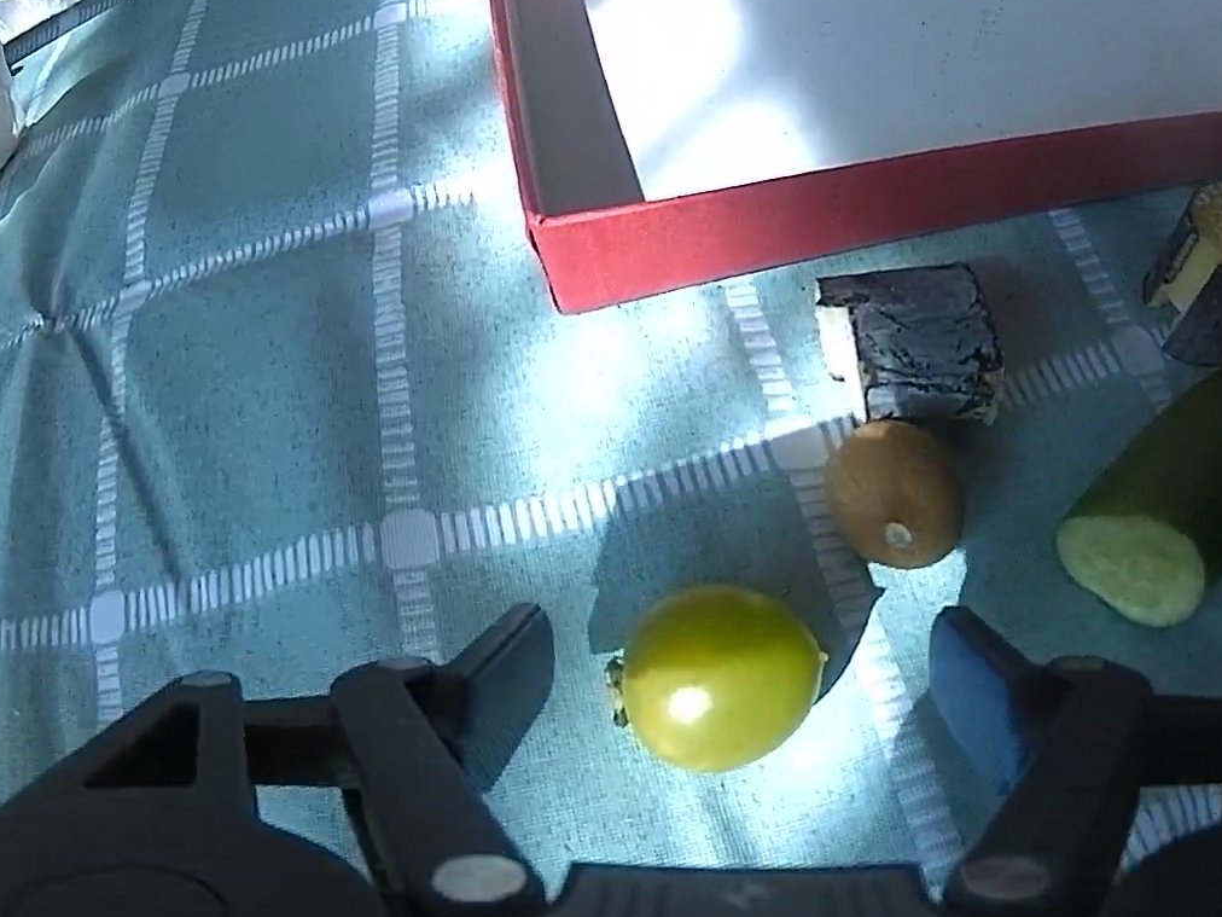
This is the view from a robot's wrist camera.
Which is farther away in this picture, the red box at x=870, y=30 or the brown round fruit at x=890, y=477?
The red box.
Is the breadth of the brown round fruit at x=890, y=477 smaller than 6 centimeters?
Yes.
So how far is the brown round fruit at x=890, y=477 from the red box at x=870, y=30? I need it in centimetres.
Approximately 16.5 centimeters.
